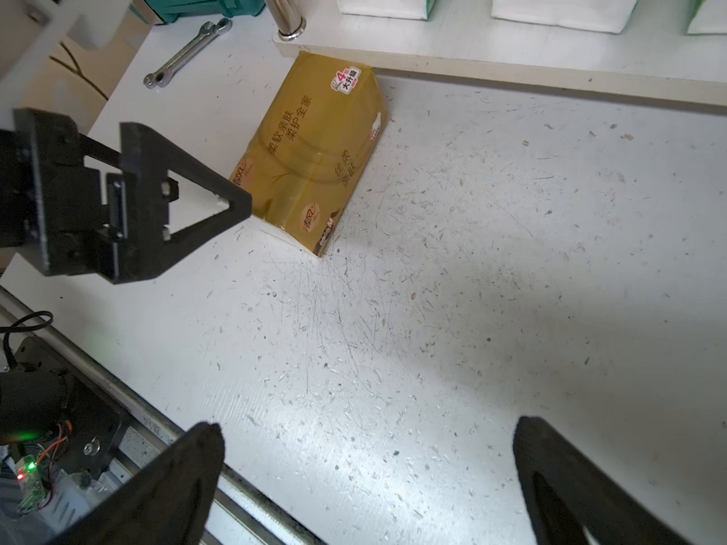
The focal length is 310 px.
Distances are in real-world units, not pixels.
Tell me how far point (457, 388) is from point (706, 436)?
152 millimetres

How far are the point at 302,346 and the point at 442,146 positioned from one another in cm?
22.6

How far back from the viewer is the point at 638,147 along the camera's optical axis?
9.88 inches

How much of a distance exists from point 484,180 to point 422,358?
0.160 m

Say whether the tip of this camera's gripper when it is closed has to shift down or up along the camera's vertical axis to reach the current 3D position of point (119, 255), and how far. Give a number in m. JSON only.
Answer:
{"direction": "up", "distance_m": 0.057}

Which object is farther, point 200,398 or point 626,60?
point 200,398

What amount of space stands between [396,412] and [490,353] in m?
0.087

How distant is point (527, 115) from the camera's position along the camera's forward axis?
283 millimetres

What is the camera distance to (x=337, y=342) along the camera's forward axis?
0.278m

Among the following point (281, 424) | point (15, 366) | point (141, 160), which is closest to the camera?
point (141, 160)

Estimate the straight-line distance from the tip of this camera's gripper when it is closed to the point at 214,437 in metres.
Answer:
0.047

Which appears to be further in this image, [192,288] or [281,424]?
[192,288]

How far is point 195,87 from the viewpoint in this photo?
1.405 ft

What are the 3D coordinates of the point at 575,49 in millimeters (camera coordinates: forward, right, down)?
(214, 150, -148)

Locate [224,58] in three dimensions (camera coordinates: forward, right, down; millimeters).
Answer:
(427, -198, -284)

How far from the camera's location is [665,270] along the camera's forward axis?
8.88 inches

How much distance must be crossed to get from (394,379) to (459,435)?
6.1 centimetres

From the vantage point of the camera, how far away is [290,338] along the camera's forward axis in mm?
292

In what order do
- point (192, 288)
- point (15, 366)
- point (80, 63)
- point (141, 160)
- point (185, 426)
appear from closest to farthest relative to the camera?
1. point (141, 160)
2. point (185, 426)
3. point (192, 288)
4. point (15, 366)
5. point (80, 63)

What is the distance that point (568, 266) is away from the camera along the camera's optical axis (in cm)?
24.4

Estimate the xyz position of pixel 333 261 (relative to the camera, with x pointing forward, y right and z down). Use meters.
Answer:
(0.301, -0.029, -0.010)

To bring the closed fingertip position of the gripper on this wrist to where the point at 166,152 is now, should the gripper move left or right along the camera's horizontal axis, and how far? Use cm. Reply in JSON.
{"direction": "left", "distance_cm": 10.0}

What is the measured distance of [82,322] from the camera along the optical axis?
14.60 inches

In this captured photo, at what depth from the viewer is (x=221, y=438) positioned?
0.103 m

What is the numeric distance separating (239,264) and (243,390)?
12.1 centimetres

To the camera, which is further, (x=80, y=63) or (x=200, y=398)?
(x=80, y=63)

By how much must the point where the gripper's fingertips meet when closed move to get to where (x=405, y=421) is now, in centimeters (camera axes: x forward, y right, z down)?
(15.1, 3.4, 6.3)
